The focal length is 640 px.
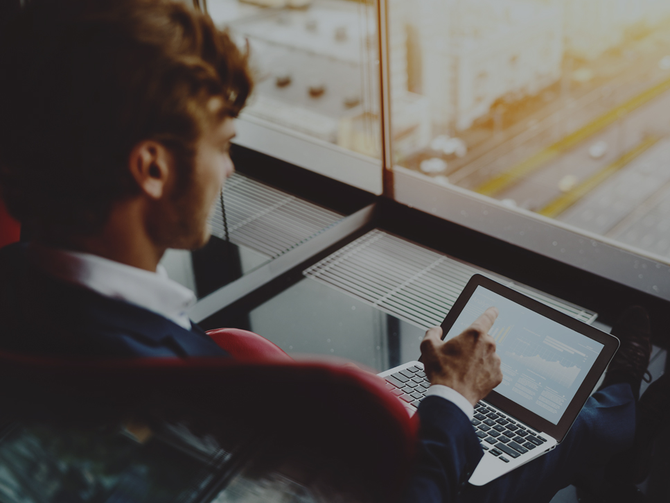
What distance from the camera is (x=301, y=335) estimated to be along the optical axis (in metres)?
2.18

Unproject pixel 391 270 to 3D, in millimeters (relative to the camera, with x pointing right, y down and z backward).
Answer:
(215, 74, -2450)

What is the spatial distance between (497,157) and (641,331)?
59.0ft

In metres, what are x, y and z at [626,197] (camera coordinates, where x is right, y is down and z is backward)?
(8.75, -1.63, -19.01)

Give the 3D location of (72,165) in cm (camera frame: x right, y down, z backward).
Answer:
(-31, -10, -76)

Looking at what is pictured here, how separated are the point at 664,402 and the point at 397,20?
68.8 inches

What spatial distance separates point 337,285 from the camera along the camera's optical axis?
94.9 inches

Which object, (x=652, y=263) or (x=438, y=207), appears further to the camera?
(x=438, y=207)

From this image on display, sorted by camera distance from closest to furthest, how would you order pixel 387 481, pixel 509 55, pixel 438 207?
pixel 387 481 < pixel 438 207 < pixel 509 55

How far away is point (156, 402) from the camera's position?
51 cm

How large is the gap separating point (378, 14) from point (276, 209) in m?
0.89

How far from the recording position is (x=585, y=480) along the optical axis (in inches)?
61.6

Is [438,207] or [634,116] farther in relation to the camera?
[634,116]

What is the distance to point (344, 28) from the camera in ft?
12.5

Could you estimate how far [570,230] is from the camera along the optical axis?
2412 millimetres

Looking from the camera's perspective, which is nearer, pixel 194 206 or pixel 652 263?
pixel 194 206

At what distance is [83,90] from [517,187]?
65.7 feet

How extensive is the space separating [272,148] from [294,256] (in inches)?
27.1

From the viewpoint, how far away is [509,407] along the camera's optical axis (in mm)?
1494

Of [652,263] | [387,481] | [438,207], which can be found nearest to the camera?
[387,481]

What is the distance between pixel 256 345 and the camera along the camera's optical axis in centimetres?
138

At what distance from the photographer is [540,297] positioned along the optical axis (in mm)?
2219

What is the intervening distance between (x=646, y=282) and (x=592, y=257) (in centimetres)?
20
